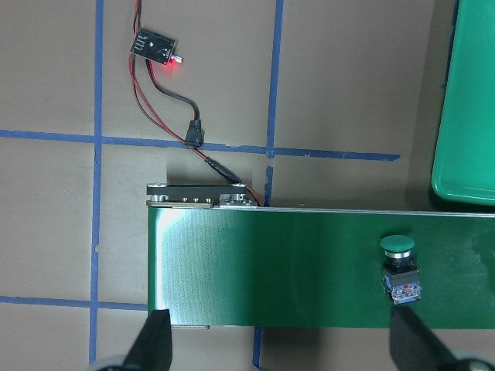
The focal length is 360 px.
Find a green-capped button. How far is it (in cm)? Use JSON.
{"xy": [396, 243], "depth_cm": 43.4}
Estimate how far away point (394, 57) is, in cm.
49.5
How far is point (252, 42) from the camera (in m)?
0.488
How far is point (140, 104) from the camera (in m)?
0.492
